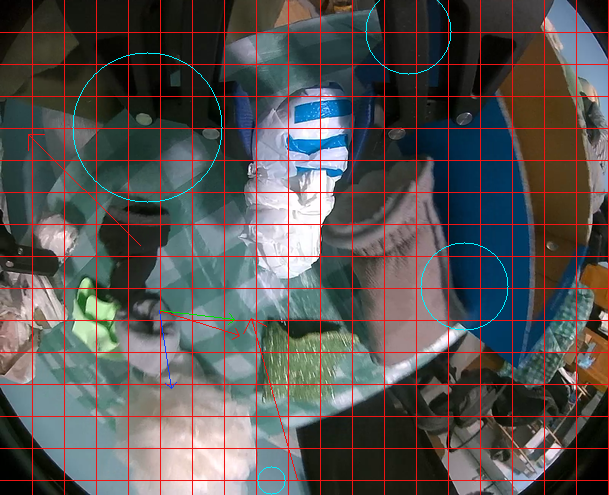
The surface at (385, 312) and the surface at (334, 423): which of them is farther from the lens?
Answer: the surface at (334, 423)
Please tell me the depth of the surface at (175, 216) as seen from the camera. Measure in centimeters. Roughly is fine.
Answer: 17 cm
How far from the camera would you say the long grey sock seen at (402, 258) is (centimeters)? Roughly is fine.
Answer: 15 cm
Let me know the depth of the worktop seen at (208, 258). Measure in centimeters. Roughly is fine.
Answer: 18 cm
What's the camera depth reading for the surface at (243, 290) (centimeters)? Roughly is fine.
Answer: 19 cm
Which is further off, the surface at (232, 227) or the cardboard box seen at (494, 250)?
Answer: the surface at (232, 227)
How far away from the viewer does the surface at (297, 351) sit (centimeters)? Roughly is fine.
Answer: 19 cm
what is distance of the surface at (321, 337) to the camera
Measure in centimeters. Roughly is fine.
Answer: 19 cm
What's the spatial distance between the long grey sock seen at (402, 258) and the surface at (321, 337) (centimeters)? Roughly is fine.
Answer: 10 cm
